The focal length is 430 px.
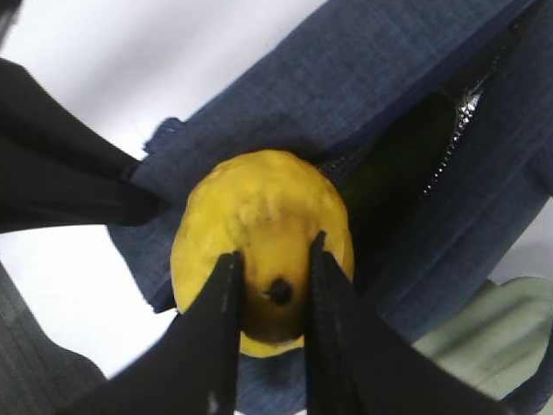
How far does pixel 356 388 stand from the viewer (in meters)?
0.063

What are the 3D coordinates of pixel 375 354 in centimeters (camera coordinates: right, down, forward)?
(1.7, 2.4, 7.3)

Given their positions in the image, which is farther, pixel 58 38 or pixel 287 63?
pixel 58 38

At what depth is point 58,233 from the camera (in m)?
0.415

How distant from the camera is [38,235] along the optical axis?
42.1 centimetres

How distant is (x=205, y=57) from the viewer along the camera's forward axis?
40.2 cm

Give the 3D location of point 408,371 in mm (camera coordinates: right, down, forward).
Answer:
(20, 25, 67)

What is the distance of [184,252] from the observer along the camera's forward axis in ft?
0.441

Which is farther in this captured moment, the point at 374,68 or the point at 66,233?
the point at 66,233

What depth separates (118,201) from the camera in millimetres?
162

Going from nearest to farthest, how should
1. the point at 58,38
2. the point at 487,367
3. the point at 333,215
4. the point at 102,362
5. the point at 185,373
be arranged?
the point at 185,373 < the point at 333,215 < the point at 487,367 < the point at 102,362 < the point at 58,38

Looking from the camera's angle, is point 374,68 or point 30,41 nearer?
point 374,68

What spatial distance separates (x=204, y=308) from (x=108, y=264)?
1.105 ft

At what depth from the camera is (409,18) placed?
0.471 feet

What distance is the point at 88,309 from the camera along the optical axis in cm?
39.2

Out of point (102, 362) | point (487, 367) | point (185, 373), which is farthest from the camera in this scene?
point (102, 362)

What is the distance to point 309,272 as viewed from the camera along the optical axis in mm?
107

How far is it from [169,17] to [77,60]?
0.108m

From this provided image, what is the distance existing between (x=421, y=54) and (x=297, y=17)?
269mm

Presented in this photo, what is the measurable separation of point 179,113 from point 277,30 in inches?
4.64

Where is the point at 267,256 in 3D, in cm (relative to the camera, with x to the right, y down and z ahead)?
(-0.2, 1.3, 11.0)

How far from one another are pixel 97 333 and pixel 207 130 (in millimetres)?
297
